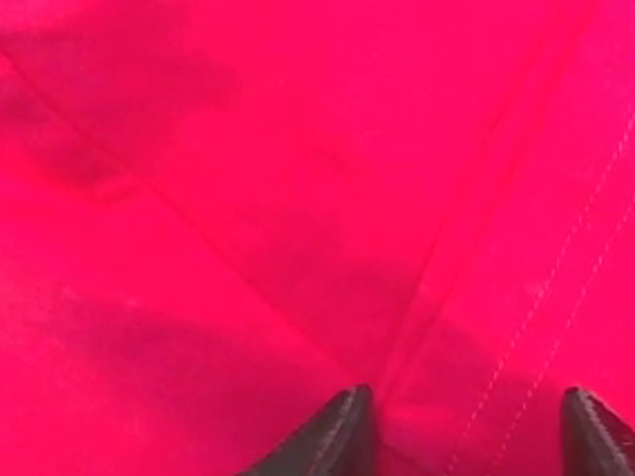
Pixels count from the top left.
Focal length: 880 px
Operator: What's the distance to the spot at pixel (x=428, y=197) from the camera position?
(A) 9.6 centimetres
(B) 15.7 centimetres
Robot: (B) 15.7 centimetres
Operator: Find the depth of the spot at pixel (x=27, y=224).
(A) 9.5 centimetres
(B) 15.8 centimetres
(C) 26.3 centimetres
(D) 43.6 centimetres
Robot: (B) 15.8 centimetres
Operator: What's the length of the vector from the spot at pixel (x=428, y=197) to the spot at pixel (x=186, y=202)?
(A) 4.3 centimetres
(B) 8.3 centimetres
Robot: (A) 4.3 centimetres
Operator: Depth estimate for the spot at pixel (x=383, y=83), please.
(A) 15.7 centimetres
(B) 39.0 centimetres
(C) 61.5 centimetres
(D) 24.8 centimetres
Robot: (A) 15.7 centimetres
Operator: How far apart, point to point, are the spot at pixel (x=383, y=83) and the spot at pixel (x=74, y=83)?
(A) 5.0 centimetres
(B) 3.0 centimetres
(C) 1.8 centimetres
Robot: (A) 5.0 centimetres
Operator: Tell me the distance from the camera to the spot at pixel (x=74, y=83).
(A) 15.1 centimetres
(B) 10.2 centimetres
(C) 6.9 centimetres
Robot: (A) 15.1 centimetres
